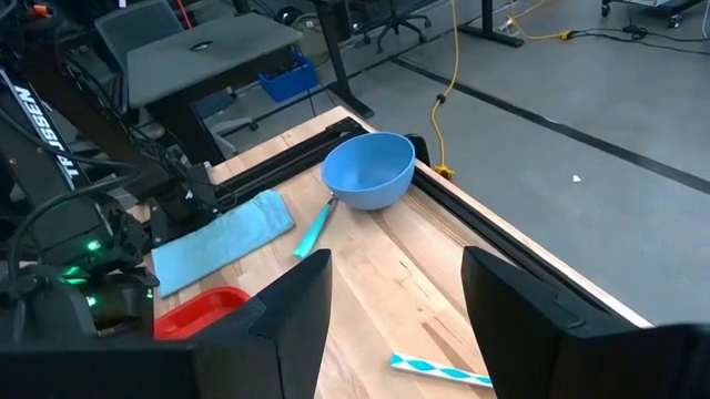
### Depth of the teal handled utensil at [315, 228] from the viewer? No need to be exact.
570 millimetres

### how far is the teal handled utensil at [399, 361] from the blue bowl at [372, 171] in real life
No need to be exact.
333 millimetres

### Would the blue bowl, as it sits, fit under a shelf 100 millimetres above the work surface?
yes

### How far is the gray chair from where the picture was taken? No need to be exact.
2242 millimetres

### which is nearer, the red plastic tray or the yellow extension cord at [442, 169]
the red plastic tray

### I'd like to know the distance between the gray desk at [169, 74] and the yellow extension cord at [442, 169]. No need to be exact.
1389 millimetres

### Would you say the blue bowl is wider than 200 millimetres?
no

